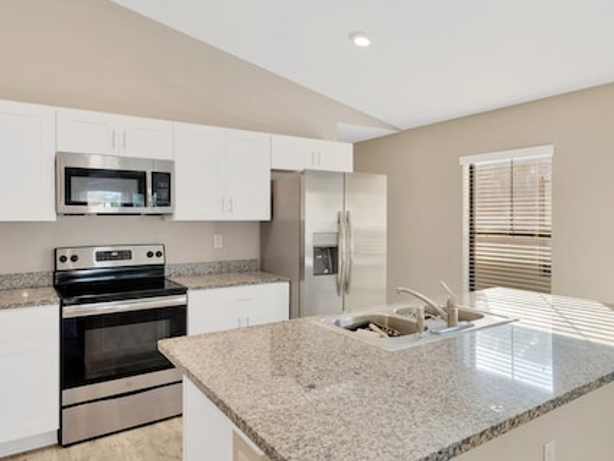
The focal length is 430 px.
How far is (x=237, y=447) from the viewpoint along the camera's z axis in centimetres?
118

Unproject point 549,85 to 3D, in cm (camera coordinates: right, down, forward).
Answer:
(191, -114, 332)

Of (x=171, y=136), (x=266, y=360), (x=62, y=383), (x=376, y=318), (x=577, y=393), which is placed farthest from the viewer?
(x=171, y=136)

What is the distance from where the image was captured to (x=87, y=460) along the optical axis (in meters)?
2.56

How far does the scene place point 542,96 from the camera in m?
3.52

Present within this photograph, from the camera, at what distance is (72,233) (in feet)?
10.5

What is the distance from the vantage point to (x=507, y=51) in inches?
116

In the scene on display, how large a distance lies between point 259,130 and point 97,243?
166cm

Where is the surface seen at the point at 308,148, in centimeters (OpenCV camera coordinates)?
(2, -74, 389)

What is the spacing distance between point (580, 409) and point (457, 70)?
97.9 inches

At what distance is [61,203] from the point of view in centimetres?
280

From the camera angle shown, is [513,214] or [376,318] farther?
[513,214]

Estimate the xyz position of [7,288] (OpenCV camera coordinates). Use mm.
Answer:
(-2002, 384, 2995)

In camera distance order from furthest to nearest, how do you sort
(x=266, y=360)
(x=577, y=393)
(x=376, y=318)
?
(x=376, y=318) > (x=266, y=360) > (x=577, y=393)

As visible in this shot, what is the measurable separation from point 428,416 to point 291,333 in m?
0.82

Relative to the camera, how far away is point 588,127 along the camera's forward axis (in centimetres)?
328

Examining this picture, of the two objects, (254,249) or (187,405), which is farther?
(254,249)

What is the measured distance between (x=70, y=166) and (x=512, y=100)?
11.4ft

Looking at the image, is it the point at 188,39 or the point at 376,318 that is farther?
the point at 188,39

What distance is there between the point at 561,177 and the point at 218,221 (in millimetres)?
2868

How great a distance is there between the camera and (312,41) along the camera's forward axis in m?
3.29

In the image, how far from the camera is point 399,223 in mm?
4971

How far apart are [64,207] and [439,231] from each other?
3374 millimetres
